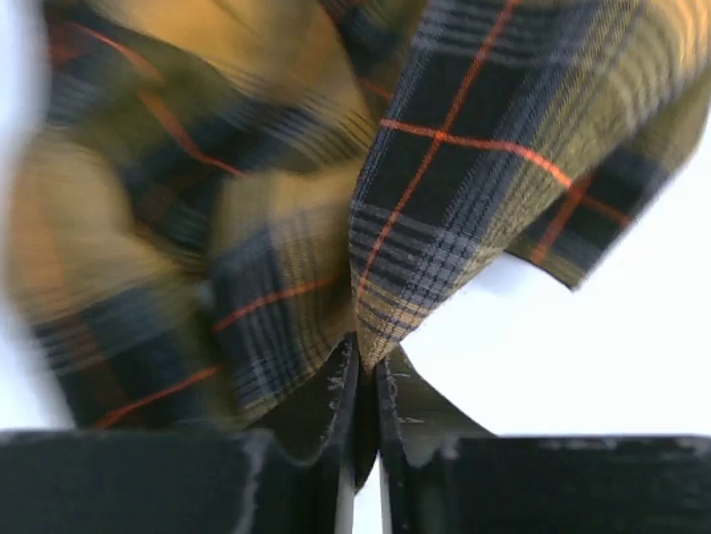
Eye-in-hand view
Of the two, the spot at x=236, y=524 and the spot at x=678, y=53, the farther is the spot at x=678, y=53.
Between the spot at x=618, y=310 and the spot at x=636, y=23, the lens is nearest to the spot at x=636, y=23.
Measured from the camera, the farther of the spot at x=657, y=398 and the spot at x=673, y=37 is the spot at x=657, y=398.
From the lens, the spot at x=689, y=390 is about 257 millimeters away.
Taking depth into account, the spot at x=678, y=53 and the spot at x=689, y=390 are 208 millimeters apart.
